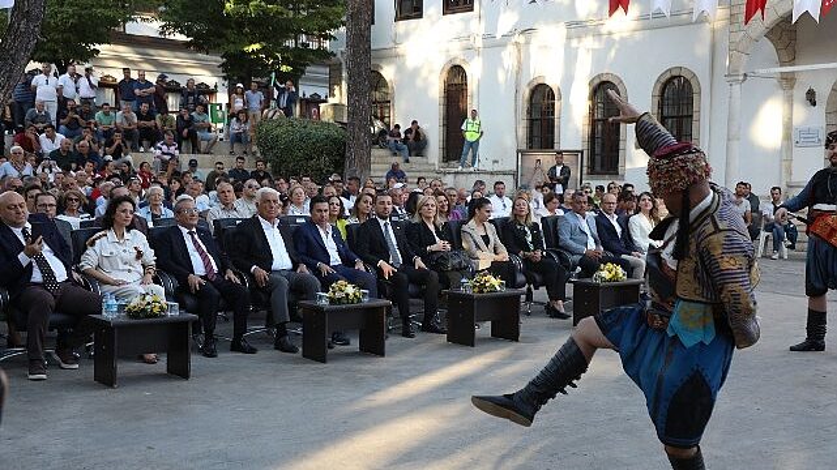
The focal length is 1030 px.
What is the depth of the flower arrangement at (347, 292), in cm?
854.7
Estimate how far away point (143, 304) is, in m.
7.49
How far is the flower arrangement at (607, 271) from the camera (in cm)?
1057.8
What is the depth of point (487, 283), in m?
9.41
